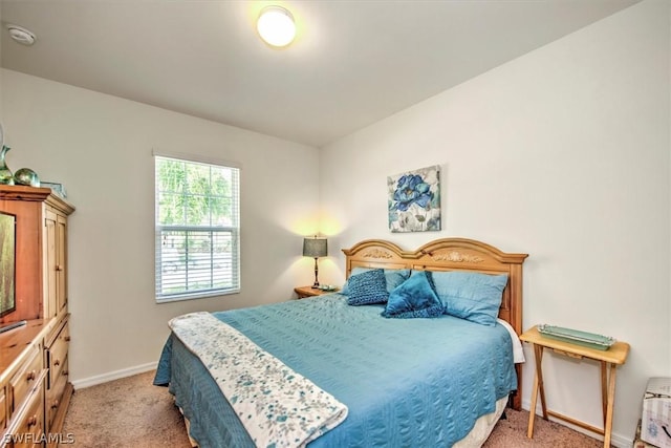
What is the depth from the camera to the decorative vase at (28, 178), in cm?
181.3
